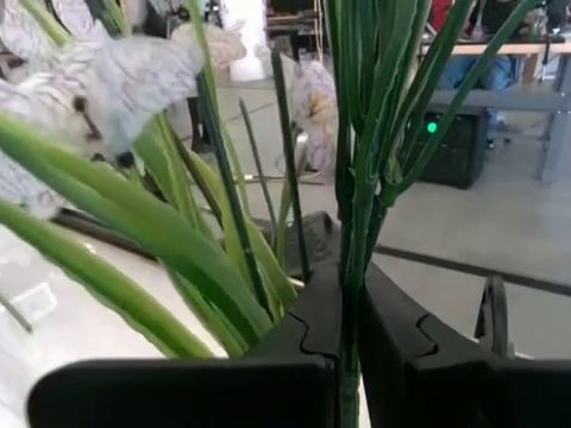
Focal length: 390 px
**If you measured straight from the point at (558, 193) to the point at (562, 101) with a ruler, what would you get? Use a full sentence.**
The 3D distance between the point at (558, 193) and the point at (562, 101) comes to 61.4 centimeters.

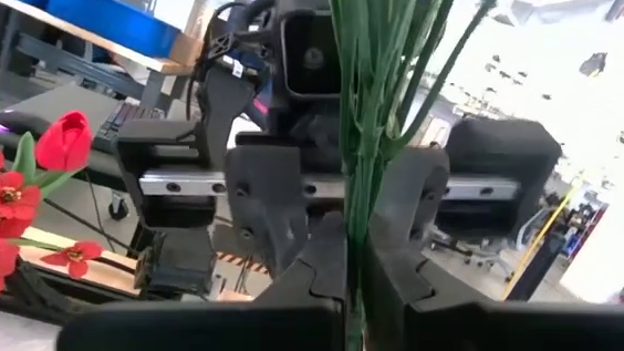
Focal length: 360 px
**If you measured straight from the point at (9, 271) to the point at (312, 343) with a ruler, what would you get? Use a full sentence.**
The 3D distance between the point at (9, 271) and the point at (312, 343) comes to 27.3 centimeters.

